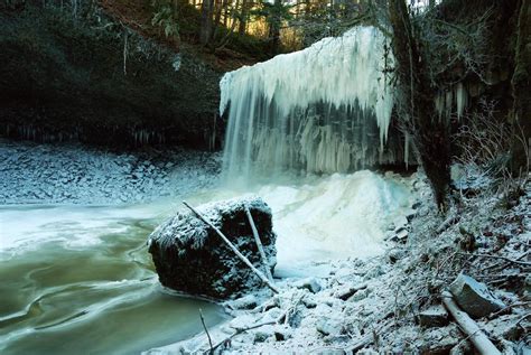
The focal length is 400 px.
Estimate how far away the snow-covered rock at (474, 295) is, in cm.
183.6
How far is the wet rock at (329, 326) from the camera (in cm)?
256.3
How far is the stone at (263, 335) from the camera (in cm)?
290.4
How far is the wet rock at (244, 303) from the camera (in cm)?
404.7
